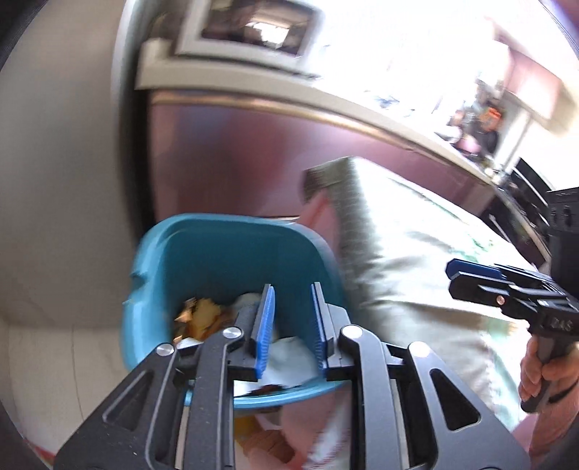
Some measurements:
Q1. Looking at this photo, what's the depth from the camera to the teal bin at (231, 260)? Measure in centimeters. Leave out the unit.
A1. 25.7

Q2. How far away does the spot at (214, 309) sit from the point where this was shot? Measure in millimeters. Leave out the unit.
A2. 297

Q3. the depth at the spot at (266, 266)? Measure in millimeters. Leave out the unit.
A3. 275

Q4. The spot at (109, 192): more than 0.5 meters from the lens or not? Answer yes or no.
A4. No

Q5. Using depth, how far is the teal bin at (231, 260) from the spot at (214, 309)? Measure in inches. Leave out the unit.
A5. 3.8

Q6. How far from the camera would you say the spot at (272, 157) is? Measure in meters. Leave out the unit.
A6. 0.466

